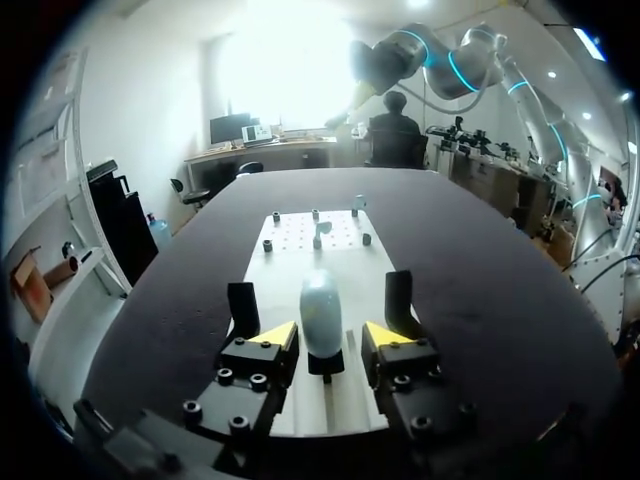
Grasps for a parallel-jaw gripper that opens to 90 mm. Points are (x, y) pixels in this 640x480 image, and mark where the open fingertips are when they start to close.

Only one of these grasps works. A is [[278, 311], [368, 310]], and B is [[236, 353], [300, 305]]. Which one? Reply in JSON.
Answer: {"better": "A", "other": "finger_hits_object"}

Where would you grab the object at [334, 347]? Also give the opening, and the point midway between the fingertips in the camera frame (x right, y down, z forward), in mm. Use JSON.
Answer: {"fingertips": [[285, 334], [359, 329]], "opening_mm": 44, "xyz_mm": [-4, 52, 117]}

